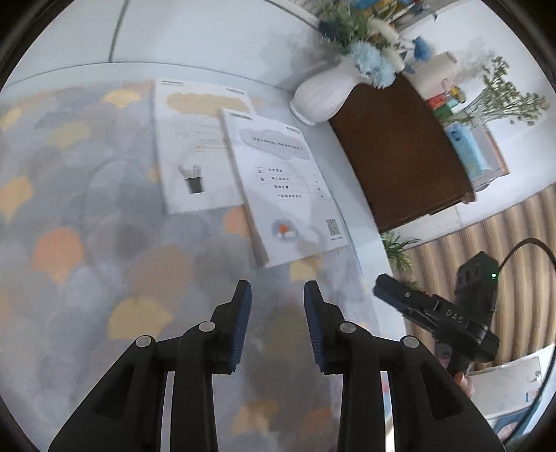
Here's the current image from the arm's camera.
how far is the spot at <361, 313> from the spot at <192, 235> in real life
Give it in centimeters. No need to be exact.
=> 27 cm.
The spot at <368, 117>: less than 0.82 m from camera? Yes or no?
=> Yes.
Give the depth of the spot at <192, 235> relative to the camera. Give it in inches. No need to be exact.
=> 7 in.
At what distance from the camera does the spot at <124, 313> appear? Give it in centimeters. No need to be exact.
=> 13 cm.
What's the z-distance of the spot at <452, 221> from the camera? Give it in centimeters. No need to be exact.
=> 117 cm.
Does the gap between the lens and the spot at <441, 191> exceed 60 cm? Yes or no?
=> No.
